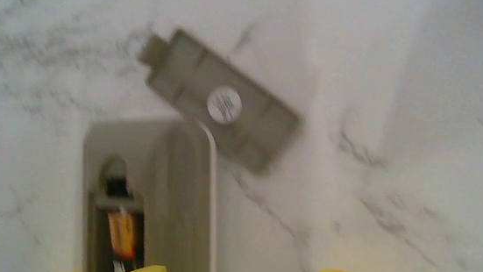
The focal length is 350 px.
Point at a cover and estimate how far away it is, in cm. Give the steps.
Location: (219, 106)
Edge pixels: (144, 48), (281, 148)
Size in the image = √((281 - 144)² + (148 - 48)²) = 170 px
Physical size ≈ 5.7 cm
Distance from the camera = focal length · physical size / size in the image = 350 · 5.7 / 170 = 11.7 cm
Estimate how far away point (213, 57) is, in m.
0.12
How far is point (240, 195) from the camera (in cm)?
11.3
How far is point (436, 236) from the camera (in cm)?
9.3
